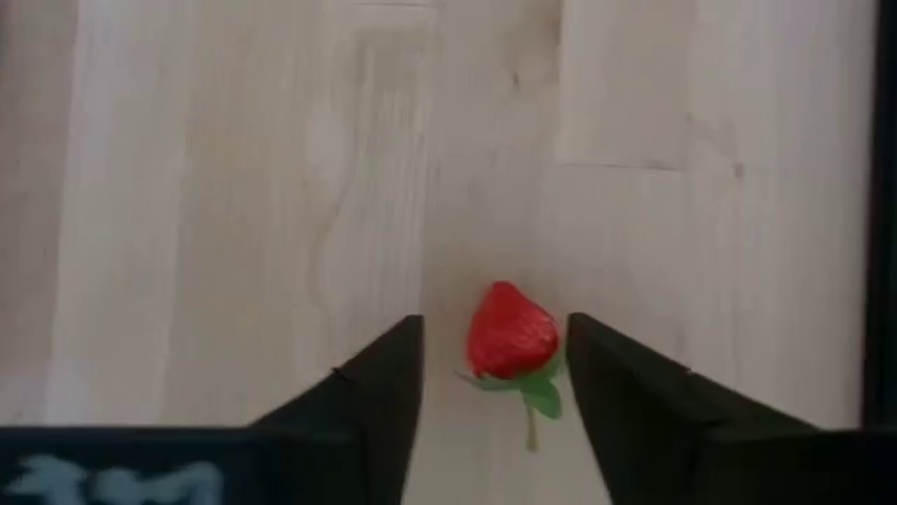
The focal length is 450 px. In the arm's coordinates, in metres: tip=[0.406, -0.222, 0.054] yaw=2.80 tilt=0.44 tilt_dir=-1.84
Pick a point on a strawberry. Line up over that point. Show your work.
Strawberry: pixel (515, 355)
Where the gripper would land: (487, 324)
Error right in the picture ≈ 0.008 m
Error up in the picture ≈ -0.009 m
Picture right, in the arm's axes = (cos(yaw), sin(yaw)) = (cos(2.80), sin(2.80)) = (-0.942, 0.335)
Picture up, in the arm's axes = (-sin(yaw), cos(yaw)) = (-0.335, -0.942)
Move = error right × picture right + error up × picture up = 0.008 × (-0.942, 0.335) + (-0.009) × (-0.335, -0.942) = (-0.005, 0.011) m
Goal = tip + move = (0.406, -0.222) + (-0.005, 0.011) = (0.401, -0.211) m
Length of the move = √((-0.005)² + 0.011²) = 0.012 m
Lined up to begin with (within 0.02 m)? 0.012 < 0.02, so yes
